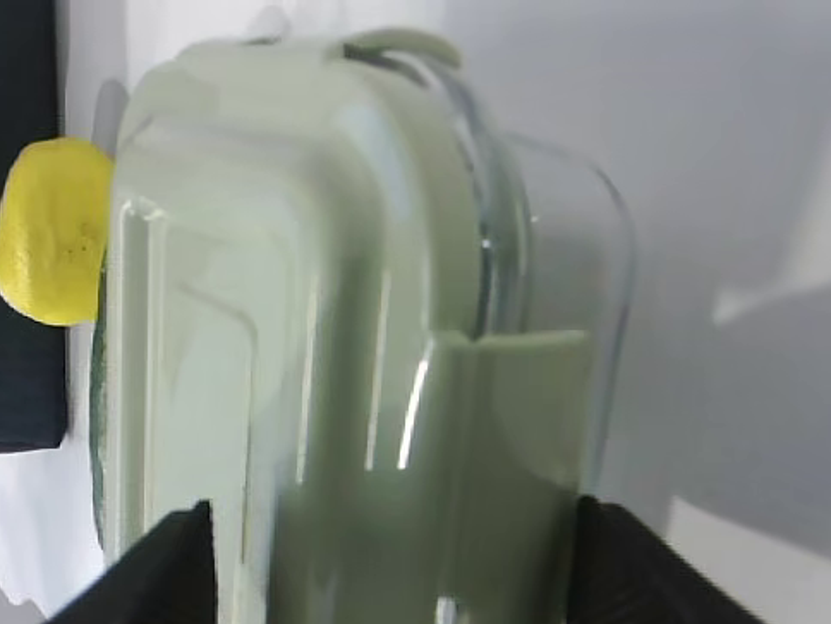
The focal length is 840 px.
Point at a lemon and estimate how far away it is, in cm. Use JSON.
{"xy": [54, 214], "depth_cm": 29.3}
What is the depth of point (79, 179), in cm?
29.6
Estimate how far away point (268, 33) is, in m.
0.223
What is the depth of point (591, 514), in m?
0.111
